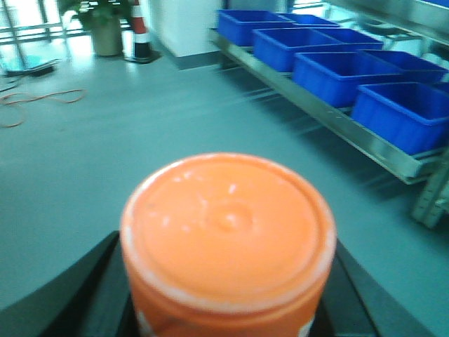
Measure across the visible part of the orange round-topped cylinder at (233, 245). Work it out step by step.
Physical size ~ 5.1 cm
Endpoints: (121, 245), (335, 245)
Size in pixels = 335 - 121 = 214 px
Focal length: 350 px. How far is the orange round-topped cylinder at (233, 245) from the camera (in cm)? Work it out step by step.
Depth = focal length * physical size / size in pixels = 350 * 5.1 / 214 = 8.3 cm
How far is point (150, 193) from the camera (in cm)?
9.4
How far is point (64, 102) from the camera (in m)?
2.484
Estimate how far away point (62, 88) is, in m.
2.669
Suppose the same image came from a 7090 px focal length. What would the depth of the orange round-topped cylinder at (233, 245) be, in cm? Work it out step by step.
Depth = focal length * physical size / size in pixels = 7090 * 5.1 / 214 = 169.0 cm
